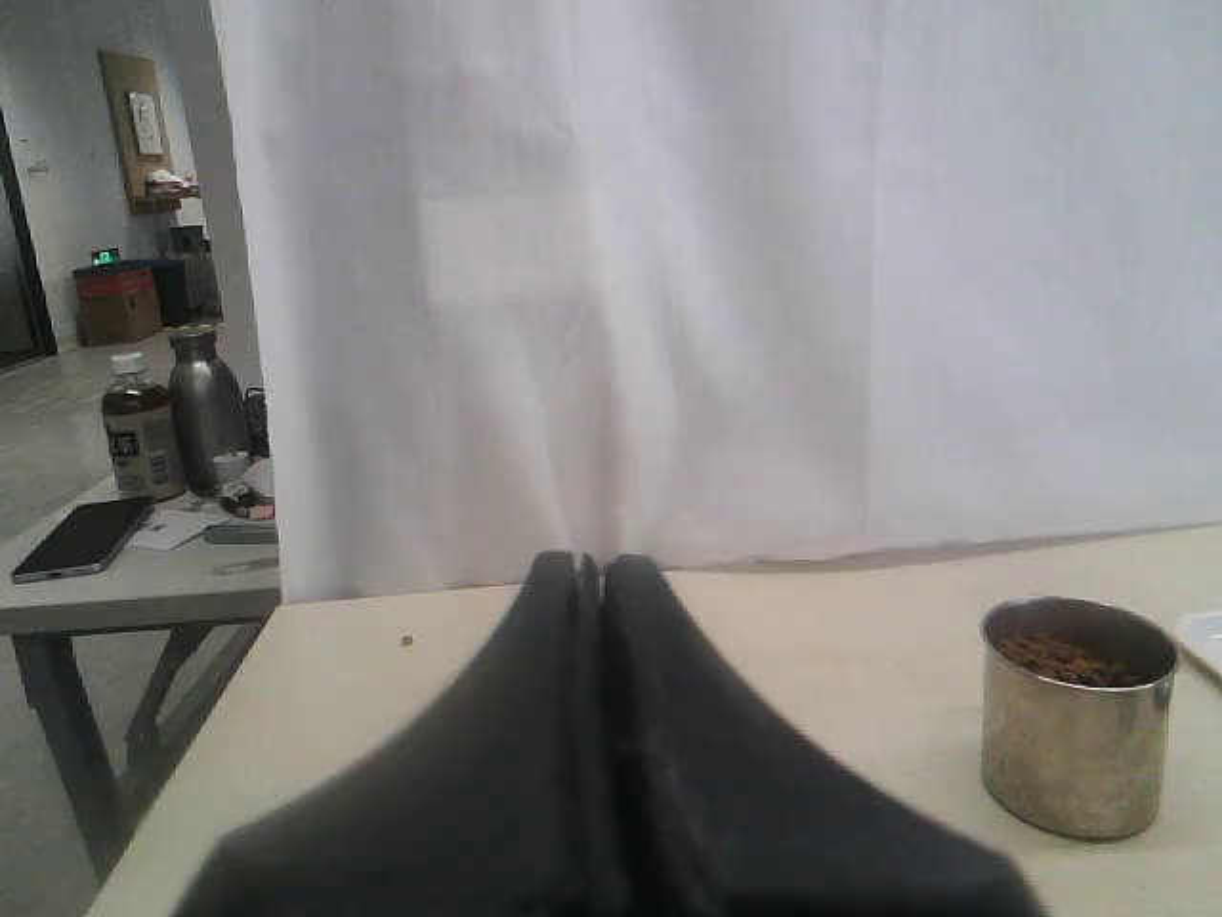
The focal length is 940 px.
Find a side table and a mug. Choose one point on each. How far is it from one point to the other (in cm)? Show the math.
Side table: at (115, 575), depth ≈ 81.8 cm
Mug: at (1074, 747), depth ≈ 41.3 cm
Difference across the image ≈ 62.7 cm
Depth difference = 81.8 − 41.3 = 40.5 cm
Straight-line distance = √(difference across the image² + depth difference²) = √(62.7² + 40.5²) = 74.6 cm
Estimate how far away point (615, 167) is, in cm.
63.1
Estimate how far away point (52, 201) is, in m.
4.41
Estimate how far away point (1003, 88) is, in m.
0.63
